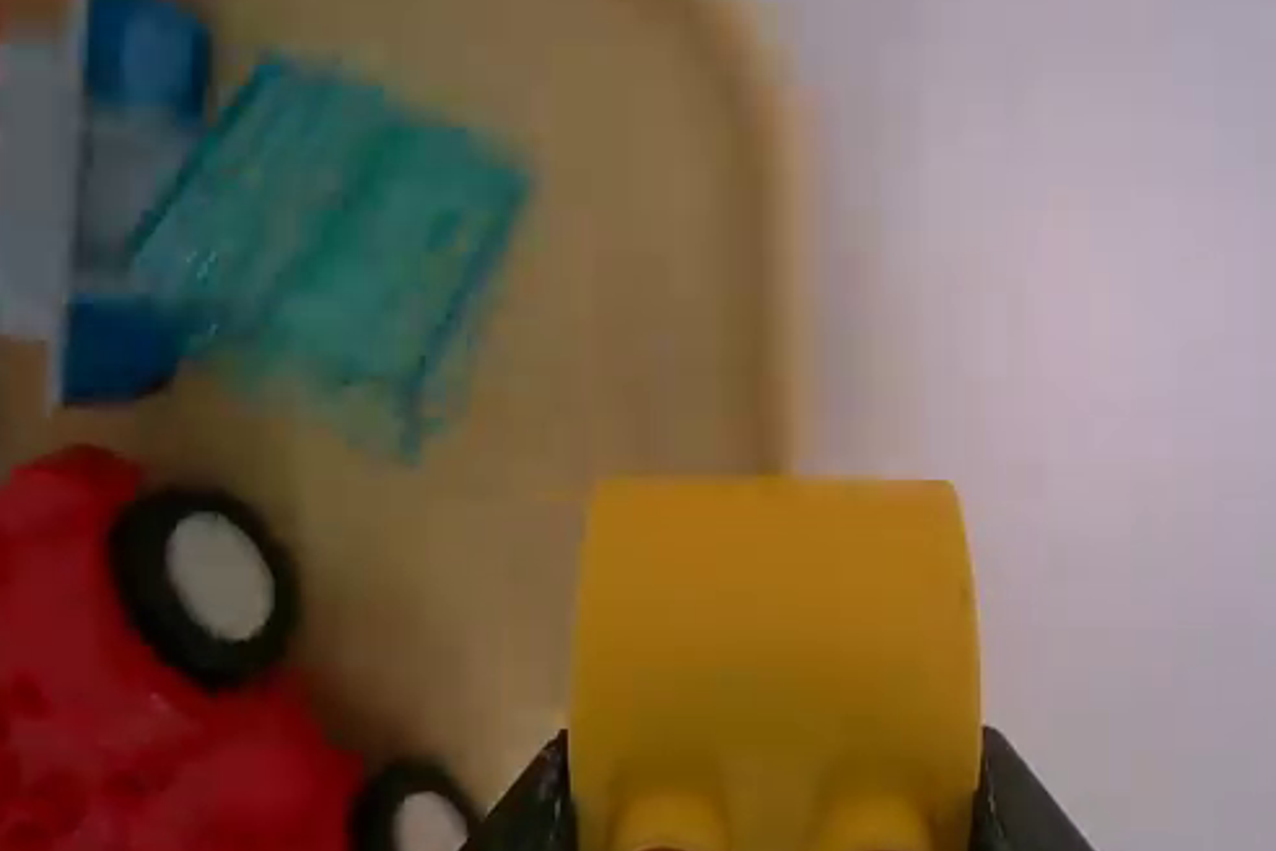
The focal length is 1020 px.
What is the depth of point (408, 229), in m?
0.13
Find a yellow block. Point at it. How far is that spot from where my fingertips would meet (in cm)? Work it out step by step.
Where the fingertips would meet: pixel (743, 795), depth: about 9.5 cm
Yellow block: pixel (779, 665), depth: about 8.1 cm
Forward = object depth - fingertip depth = 8.1 - 9.5 = -1.4 cm
Right of the fingertips: about 0.3 cm
Down from the fingertips: about -1.5 cm
Total distance = sqrt(forward^2 + right^2 + down^2) = sqrt((-1.4)^2 + 0.3^2 + (-1.5)^2) = 2.1 cm
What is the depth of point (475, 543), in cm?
14.6
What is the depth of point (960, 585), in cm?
8.4
